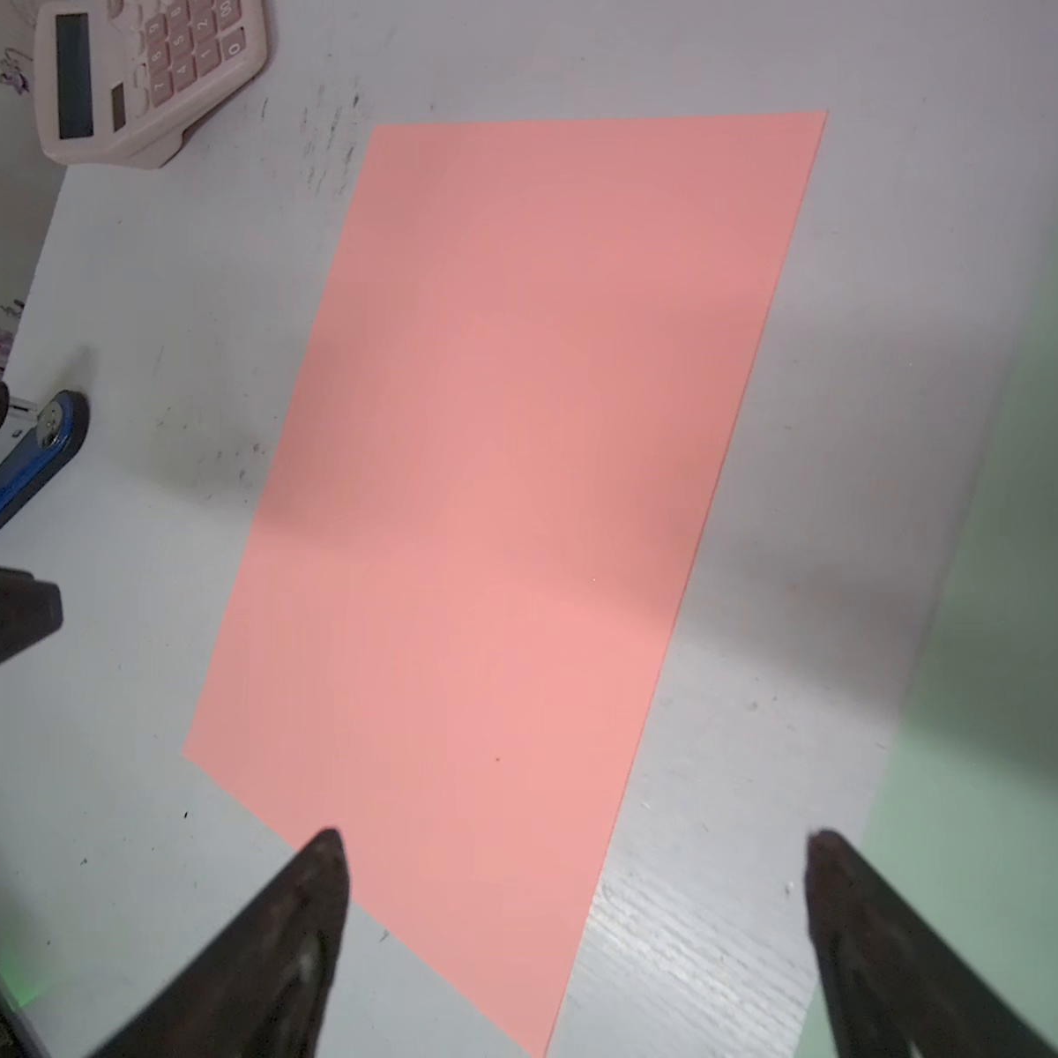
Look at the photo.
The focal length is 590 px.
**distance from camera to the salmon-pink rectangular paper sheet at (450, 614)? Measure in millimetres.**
230 mm

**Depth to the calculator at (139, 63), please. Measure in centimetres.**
35.5 cm

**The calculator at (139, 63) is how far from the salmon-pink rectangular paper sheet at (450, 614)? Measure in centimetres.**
38.0 cm

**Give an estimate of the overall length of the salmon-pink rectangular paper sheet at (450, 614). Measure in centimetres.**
29.8 cm

